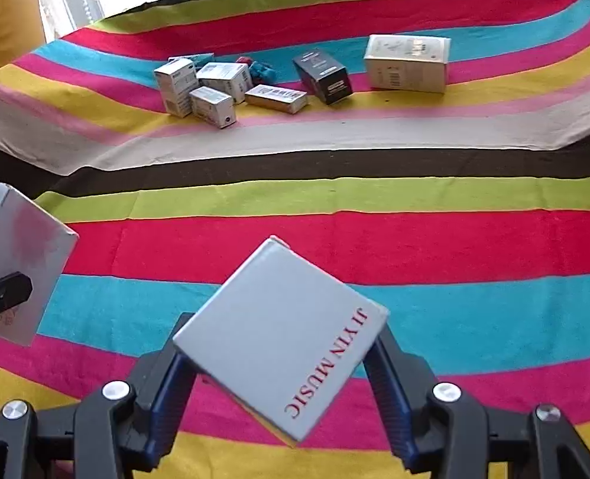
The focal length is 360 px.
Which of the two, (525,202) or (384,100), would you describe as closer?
(525,202)

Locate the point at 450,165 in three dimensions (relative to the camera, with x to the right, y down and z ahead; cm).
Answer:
(14.5, -6.8, 31.1)

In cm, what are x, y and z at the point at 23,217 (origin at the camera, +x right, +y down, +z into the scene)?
(-15.7, -1.2, 16.8)

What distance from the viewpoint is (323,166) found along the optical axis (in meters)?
0.338

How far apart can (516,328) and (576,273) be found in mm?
76

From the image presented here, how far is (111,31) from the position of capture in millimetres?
498

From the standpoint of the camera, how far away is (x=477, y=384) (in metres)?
0.185

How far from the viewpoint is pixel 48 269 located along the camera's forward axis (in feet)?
0.620

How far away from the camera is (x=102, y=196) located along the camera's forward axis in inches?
14.50

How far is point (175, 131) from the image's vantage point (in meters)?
0.435

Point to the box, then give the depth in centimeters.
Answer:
(10, 260), 16.4 centimeters

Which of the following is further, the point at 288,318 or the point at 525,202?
the point at 525,202

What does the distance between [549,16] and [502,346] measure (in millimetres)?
475

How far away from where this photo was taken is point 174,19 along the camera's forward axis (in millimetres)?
501

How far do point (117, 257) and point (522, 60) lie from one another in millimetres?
524

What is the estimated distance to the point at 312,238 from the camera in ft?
0.923

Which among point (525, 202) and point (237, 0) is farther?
point (237, 0)

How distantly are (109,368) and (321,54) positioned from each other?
1.357ft
